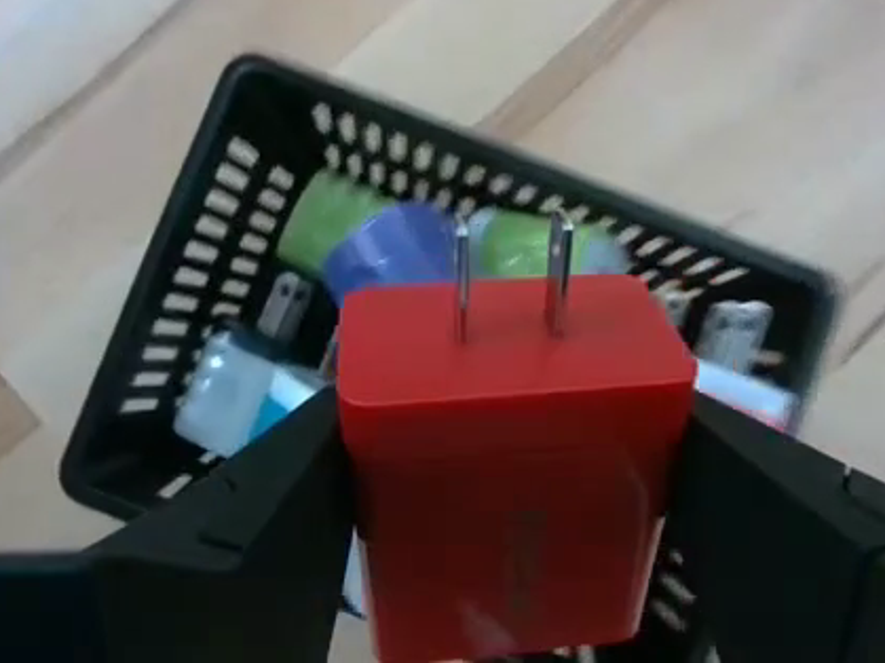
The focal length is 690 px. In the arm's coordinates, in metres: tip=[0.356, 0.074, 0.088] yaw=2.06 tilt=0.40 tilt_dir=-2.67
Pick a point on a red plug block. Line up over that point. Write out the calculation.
Red plug block: pixel (497, 429)
Going straight down, the gripper lands at: (514, 409)
Error right in the picture ≈ -0.004 m
Error up in the picture ≈ 0.001 m
Picture right, in the arm's axes = (cos(yaw), sin(yaw)) = (cos(2.06), sin(2.06)) = (-0.470, 0.883)
Picture up, in the arm's axes = (-sin(yaw), cos(yaw)) = (-0.883, -0.470)
Move = error right × picture right + error up × picture up = -0.004 × (-0.470, 0.883) + 0.001 × (-0.883, -0.470) = (0.001, -0.004) m
Target = tip + move = (0.356, 0.074) + (0.001, -0.004) = (0.357, 0.070) m
Length of the move = √(0.001² + (-0.004)²) = 0.004 m
Lined up before moving (within 0.02 m)? 0.004 < 0.02, so yes
